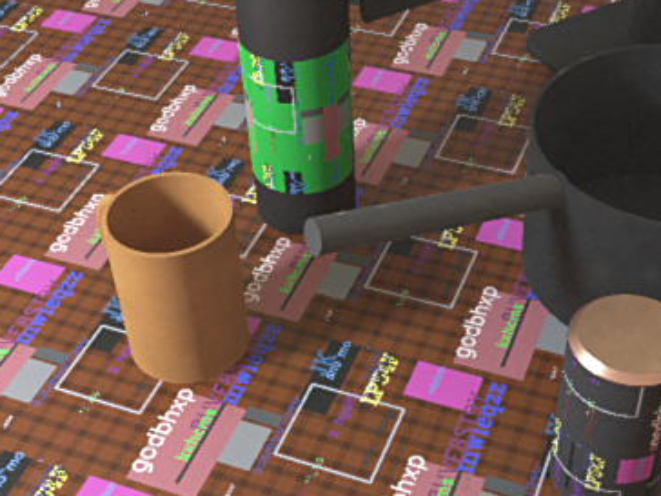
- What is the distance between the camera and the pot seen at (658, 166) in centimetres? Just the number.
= 88.8
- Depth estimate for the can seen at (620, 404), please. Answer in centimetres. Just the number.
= 60.0
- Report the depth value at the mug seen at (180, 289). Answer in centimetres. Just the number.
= 70.4
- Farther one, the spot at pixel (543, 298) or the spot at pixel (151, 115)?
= spot at pixel (151, 115)
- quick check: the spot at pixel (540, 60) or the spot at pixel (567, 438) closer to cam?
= spot at pixel (567, 438)
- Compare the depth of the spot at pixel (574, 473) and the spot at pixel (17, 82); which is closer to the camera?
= spot at pixel (574, 473)
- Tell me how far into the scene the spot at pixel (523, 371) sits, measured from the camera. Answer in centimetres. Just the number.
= 75.5
